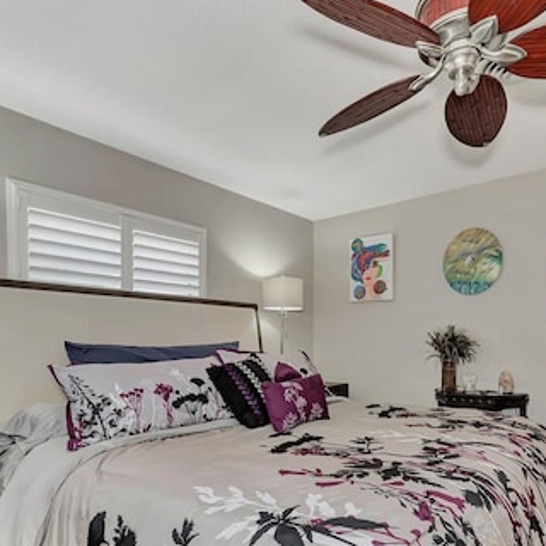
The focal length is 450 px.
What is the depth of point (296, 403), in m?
2.28
